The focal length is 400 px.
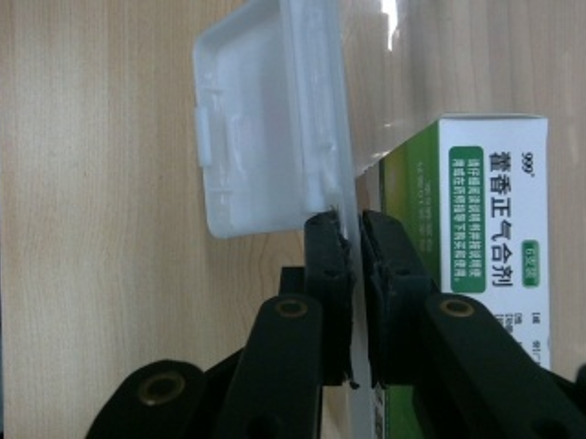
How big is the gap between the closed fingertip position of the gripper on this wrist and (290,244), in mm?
80

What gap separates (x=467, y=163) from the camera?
0.099 m

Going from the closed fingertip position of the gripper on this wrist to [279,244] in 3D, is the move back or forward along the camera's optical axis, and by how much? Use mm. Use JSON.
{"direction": "forward", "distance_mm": 78}

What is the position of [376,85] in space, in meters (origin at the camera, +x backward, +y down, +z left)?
(-0.191, -0.065, -0.041)

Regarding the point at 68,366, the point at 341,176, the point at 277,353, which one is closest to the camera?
the point at 277,353

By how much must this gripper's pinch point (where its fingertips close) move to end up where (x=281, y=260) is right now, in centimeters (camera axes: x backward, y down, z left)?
(-7.8, 1.1, 2.0)

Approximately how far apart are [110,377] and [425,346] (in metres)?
0.169

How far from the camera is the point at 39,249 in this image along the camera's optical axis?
19.0 centimetres

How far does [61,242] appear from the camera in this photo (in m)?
0.190

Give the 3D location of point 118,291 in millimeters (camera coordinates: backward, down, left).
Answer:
(-190, 34, 82)

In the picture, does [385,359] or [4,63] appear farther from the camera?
[4,63]

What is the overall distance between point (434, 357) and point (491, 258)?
0.045m

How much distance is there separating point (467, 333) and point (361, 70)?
15.7 cm

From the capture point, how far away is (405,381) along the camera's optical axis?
79 mm

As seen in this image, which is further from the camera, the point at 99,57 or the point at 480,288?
the point at 99,57

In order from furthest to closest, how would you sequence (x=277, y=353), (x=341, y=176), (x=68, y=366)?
(x=68, y=366) → (x=341, y=176) → (x=277, y=353)

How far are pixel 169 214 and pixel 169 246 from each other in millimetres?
15

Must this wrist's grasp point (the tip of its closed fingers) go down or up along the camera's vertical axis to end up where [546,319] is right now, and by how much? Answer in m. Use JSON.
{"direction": "down", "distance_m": 0.017}

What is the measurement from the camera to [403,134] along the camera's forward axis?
190 millimetres

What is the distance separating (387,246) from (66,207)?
0.536ft

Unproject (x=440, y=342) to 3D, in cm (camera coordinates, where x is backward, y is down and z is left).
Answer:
(-6.3, 2.0, -2.4)

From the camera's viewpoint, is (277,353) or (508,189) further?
(508,189)

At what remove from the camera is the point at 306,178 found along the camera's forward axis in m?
0.095

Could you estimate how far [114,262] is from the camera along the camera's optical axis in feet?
0.624

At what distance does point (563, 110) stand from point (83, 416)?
274mm

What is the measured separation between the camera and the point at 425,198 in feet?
0.296

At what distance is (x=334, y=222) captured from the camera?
9.5 centimetres
